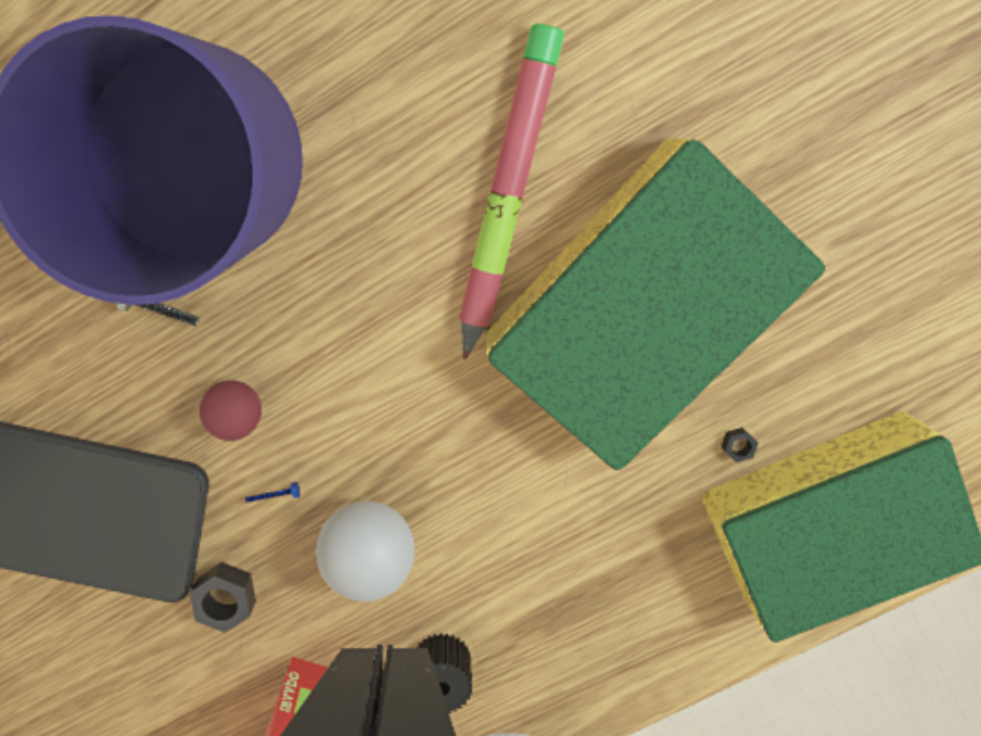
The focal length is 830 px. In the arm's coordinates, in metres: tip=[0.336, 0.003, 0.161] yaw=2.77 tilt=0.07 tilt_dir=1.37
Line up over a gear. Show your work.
Gear: pixel (451, 669)
Spot straight below the gripper: (416, 367)
Error right in the picture ~ 0.014 m
Error up in the picture ~ -0.136 m
Picture right, in the arm's axes = (cos(yaw), sin(yaw)) = (cos(2.77), sin(2.77)) = (-0.932, 0.363)
Picture up, in the arm's axes = (-sin(yaw), cos(yaw)) = (-0.363, -0.932)
Move = error right * picture right + error up * picture up = 0.014 * (-0.932, 0.363) + (-0.136) * (-0.363, -0.932) = (0.036, 0.132) m
Goal = tip + move = (0.336, 0.003) + (0.036, 0.132) = (0.372, 0.135) m
Distance to move = sqrt(0.036**2 + 0.132**2) = 0.137 m
Lined up to begin with (within 0.02 m)? 0.137 >= 0.02, so no
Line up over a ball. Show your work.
Ball: pixel (365, 552)
Spot straight below the gripper: (416, 367)
Error right in the picture ~ -0.021 m
Error up in the picture ~ -0.067 m
Picture right, in the arm's axes = (cos(yaw), sin(yaw)) = (cos(2.77), sin(2.77)) = (-0.932, 0.363)
Picture up, in the arm's axes = (-sin(yaw), cos(yaw)) = (-0.363, -0.932)
Move = error right * picture right + error up * picture up = -0.021 * (-0.932, 0.363) + (-0.067) * (-0.363, -0.932) = (0.044, 0.055) m
Goal = tip + move = (0.336, 0.003) + (0.044, 0.055) = (0.380, 0.058) m
Distance to move = sqrt(0.044**2 + 0.055**2) = 0.070 m
Lined up to begin with (within 0.02 m)? 0.070 >= 0.02, so no
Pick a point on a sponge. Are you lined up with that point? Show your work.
Sponge: pixel (650, 301)
Spot straight below the gripper: (416, 367)
Error right in the picture ~ 0.091 m
Error up in the picture ~ 0.036 m
Picture right, in the arm's axes = (cos(yaw), sin(yaw)) = (cos(2.77), sin(2.77)) = (-0.932, 0.363)
Picture up, in the arm's axes = (-sin(yaw), cos(yaw)) = (-0.363, -0.932)
Move = error right * picture right + error up * picture up = 0.091 * (-0.932, 0.363) + 0.036 * (-0.363, -0.932) = (-0.098, -0.001) m
Goal = tip + move = (0.336, 0.003) + (-0.098, -0.001) = (0.238, 0.002) m
Distance to move = sqrt((-0.098)**2 + (-0.001)**2) = 0.098 m
Lined up (within 0.02 m)? 0.098 >= 0.02, so no
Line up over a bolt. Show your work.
Bolt: pixel (277, 493)
Spot straight below the gripper: (416, 367)
Error right in the picture ~ -0.063 m
Error up in the picture ~ -0.058 m
Picture right, in the arm's axes = (cos(yaw), sin(yaw)) = (cos(2.77), sin(2.77)) = (-0.932, 0.363)
Picture up, in the arm's axes = (-sin(yaw), cos(yaw)) = (-0.363, -0.932)
Move = error right * picture right + error up * picture up = -0.063 * (-0.932, 0.363) + (-0.058) * (-0.363, -0.932) = (0.080, 0.031) m
Goal = tip + move = (0.336, 0.003) + (0.080, 0.031) = (0.416, 0.034) m
Distance to move = sqrt(0.080**2 + 0.031**2) = 0.086 m
Lined up to begin with (within 0.02 m)? 0.086 >= 0.02, so no
